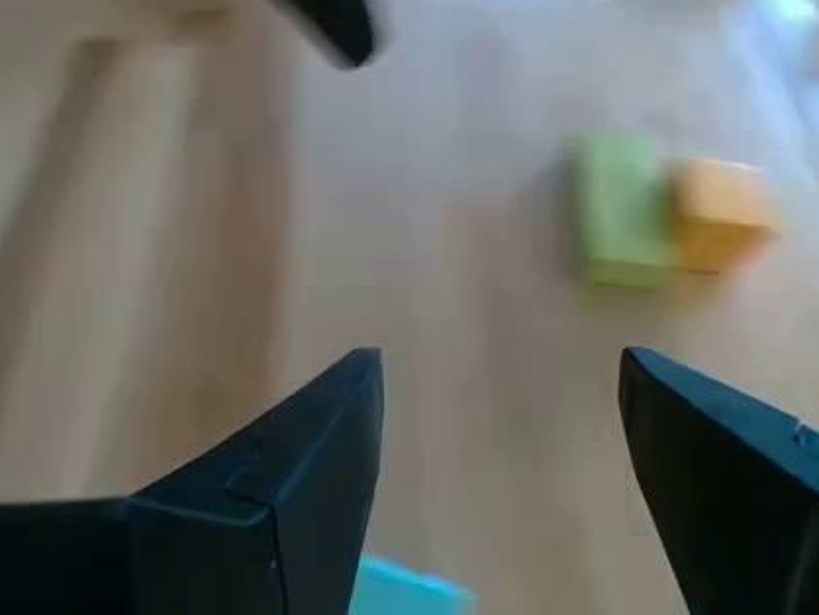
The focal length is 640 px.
[INFO] lateral correction for the orange block seen at (718,214): Right.
